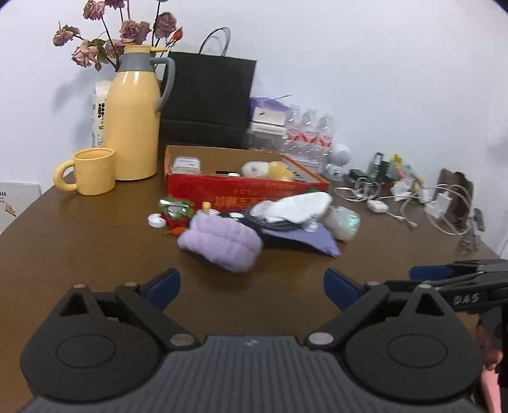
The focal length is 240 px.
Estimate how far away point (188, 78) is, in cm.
54.3
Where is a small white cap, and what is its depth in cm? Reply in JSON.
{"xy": [156, 220], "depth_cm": 34.7}
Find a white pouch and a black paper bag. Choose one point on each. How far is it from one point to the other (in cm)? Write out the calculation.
White pouch: at (295, 206), depth ≈ 35.7 cm
Black paper bag: at (206, 98), depth ≈ 57.5 cm
Offset across the image ≈ 34.9 cm
Depth offset = 57.5 − 35.7 = 21.8 cm
Straight-line distance = √(offset across the image² + depth offset²) = √(34.9² + 21.8²) = 41.1 cm
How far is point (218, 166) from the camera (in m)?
0.598
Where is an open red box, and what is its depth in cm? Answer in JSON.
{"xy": [241, 187], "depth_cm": 41.1}
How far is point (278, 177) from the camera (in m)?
0.566
